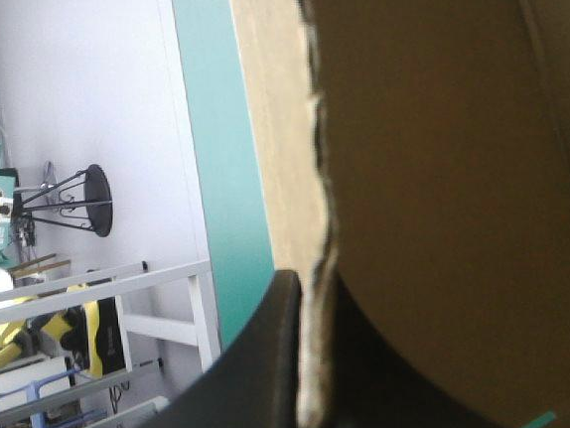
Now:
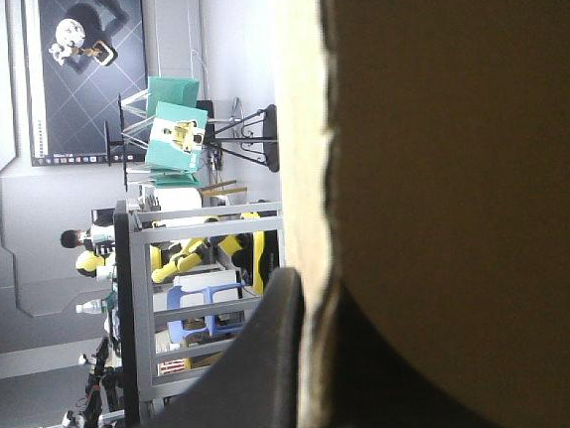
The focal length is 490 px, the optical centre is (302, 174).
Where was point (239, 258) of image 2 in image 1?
[70, 340]
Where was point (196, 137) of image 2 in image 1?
[2, 208]
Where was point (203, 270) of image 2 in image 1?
[21, 365]
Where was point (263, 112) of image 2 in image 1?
[84, 173]
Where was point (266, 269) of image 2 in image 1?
[105, 347]
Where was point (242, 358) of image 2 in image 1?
on the gripper
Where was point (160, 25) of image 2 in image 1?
out of view
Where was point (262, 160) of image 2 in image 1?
[87, 225]
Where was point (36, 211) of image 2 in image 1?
out of view
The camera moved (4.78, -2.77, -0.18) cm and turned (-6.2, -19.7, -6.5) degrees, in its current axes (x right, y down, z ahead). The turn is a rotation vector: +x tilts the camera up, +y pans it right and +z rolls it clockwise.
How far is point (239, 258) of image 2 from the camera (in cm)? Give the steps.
In image 1: (70, 340)
Lens distortion: small
With the camera's turn undone = (70, 340) rotated by (6.2, 19.7, 6.5) degrees = (245, 255)
Parallax in x = 245 - 239 = 6 px, too small to triangulate
Estimated depth ≈ 329.7 cm
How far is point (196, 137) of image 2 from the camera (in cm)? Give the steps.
In image 1: (2, 208)
Lens distortion: small
With the camera's turn undone = (2, 208) rotated by (6.2, 19.7, 6.5) degrees = (201, 133)
Parallax in x = 201 - 196 = 5 px, too small to triangulate
Estimated depth ≈ 285.4 cm
